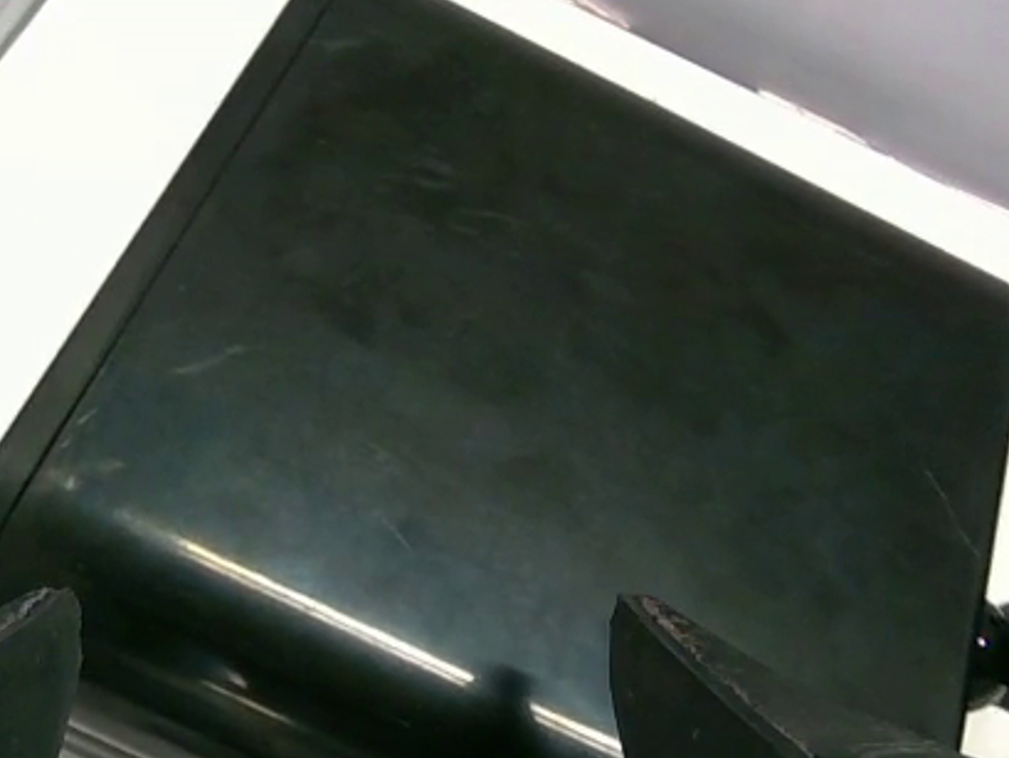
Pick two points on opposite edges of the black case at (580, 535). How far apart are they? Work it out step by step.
Actual span: about 18.7 cm
Edge pixels: (102, 292), (958, 727)
Span in pixels = sqrt((958 - 102)^2 + (727 - 292)^2) = 960 px
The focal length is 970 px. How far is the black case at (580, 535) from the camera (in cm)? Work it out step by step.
Depth = focal length * actual span / span in pixels = 970 * 18.7 / 960 = 18.9 cm
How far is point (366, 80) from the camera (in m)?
0.21
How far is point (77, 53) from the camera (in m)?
0.43
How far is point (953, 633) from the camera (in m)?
0.20
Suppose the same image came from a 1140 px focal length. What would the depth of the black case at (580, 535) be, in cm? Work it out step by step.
Depth = focal length * actual span / span in pixels = 1140 * 18.7 / 960 = 22.2 cm
